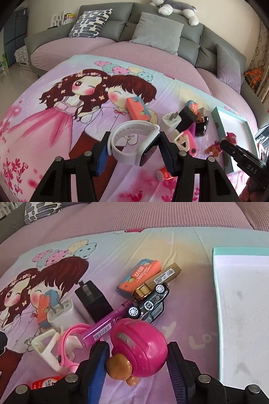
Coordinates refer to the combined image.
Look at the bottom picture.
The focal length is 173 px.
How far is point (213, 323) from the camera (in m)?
0.182
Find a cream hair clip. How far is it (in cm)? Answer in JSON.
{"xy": [46, 346], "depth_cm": 17.2}
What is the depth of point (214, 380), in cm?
7.2
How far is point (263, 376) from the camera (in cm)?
12.2
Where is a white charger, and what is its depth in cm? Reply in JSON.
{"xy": [62, 315], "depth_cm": 20.4}
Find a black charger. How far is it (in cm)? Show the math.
Location: (93, 304)
Endpoints: (83, 305), (102, 292)
Apparent size = √((102 - 83)² + (305 - 292)²) = 23 px
Real size ≈ 2.6 cm
Distance from the camera = focal length × real size / apparent size = 173 × 2.6 / 23 = 19.6 cm
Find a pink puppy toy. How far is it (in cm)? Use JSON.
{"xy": [137, 348], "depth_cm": 10.0}
